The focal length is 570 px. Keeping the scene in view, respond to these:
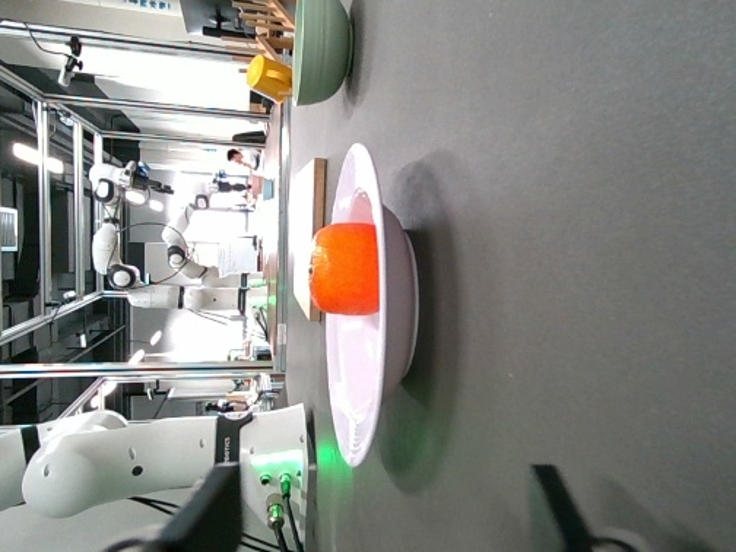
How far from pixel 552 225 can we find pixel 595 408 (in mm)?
66

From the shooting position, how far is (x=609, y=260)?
0.164m

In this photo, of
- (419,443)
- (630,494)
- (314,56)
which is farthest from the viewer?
(314,56)

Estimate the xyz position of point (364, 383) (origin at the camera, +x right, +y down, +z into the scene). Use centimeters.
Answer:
(-0.2, 7.7, 40.6)

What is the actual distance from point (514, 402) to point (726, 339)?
107mm

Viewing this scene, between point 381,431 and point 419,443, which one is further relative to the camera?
point 381,431

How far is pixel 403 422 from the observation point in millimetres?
371

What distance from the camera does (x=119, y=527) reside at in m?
0.944

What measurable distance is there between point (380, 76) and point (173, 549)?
432mm

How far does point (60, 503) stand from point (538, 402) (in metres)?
0.763

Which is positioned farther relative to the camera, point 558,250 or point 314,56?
point 314,56

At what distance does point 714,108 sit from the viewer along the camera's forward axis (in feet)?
0.417

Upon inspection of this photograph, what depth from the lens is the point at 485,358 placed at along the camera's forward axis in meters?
0.248

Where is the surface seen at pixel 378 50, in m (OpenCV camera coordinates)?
(0.010, -0.195, 0.493)

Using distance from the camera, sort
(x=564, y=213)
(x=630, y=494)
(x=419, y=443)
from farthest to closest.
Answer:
1. (x=419, y=443)
2. (x=564, y=213)
3. (x=630, y=494)

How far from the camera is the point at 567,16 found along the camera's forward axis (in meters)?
0.192

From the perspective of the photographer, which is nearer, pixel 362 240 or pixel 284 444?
pixel 362 240

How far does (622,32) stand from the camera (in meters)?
0.162

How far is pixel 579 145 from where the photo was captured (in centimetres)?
18.3

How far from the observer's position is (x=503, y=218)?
237 mm

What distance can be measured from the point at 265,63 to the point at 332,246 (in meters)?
0.815

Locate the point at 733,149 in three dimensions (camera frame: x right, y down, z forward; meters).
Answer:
(0.082, -0.029, 0.121)

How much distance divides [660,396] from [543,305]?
65 millimetres
